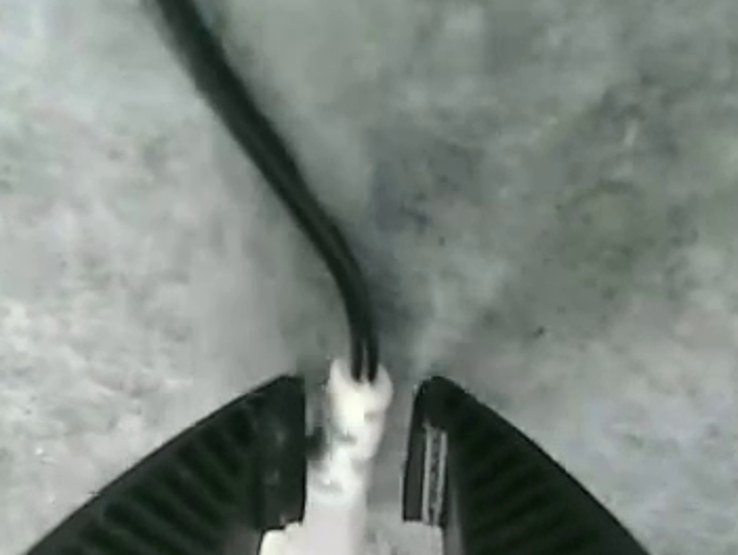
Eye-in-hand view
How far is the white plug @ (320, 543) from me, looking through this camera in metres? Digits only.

0.139

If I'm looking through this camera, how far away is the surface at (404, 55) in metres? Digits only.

0.093

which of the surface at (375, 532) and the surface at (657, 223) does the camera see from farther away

surface at (375, 532)

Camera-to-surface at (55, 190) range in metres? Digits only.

0.105

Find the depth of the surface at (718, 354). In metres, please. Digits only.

0.118

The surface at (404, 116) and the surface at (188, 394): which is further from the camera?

surface at (188, 394)

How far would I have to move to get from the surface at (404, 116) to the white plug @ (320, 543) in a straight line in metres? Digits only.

0.070

